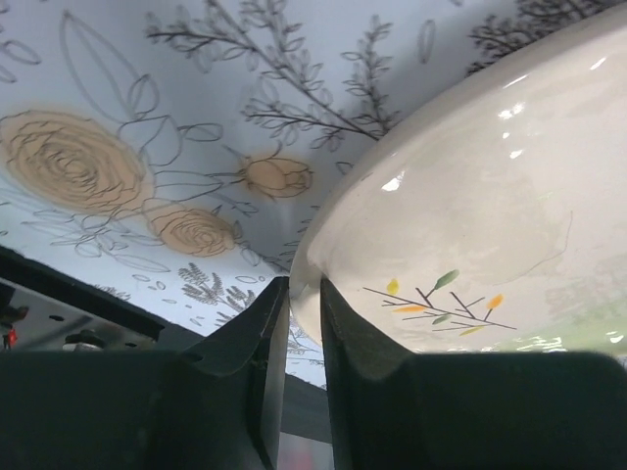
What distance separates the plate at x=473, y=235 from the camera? ~0.138 m
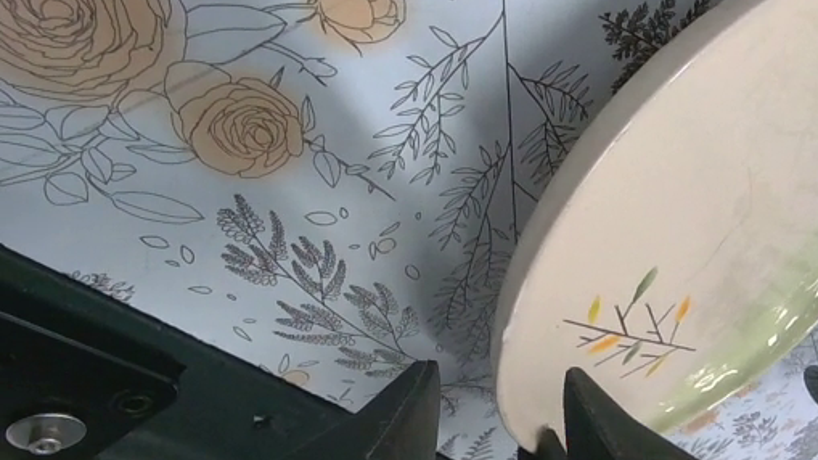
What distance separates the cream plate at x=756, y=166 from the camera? ~0.207 m
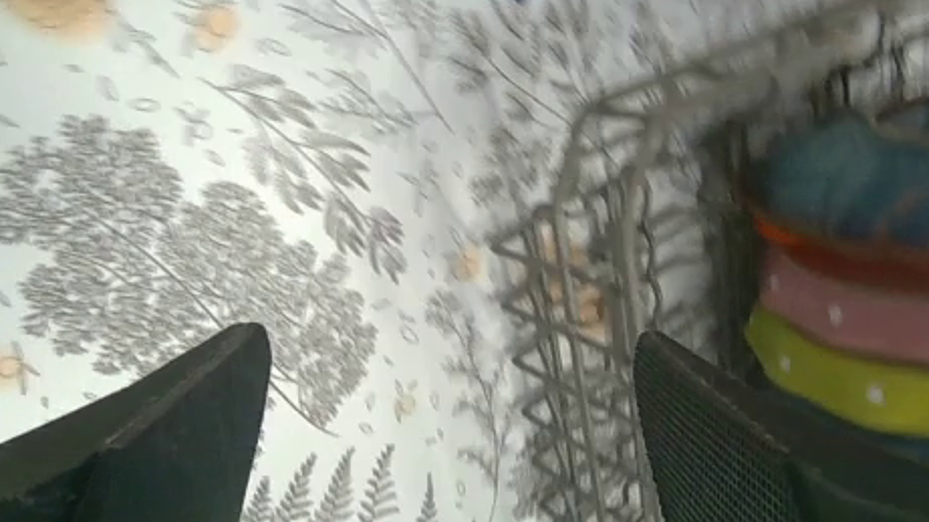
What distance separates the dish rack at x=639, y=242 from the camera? ~0.406 m
